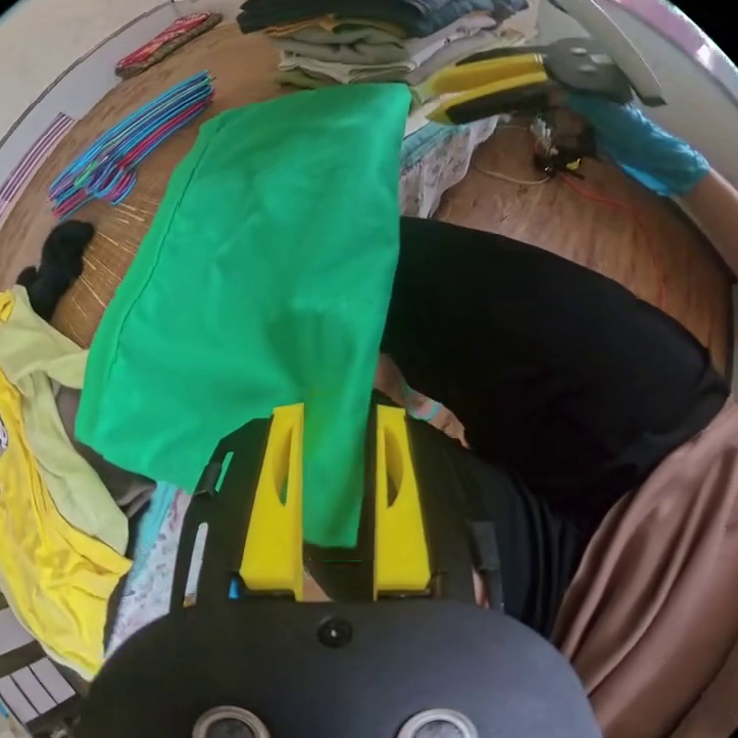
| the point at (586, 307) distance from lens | 19.1 cm |
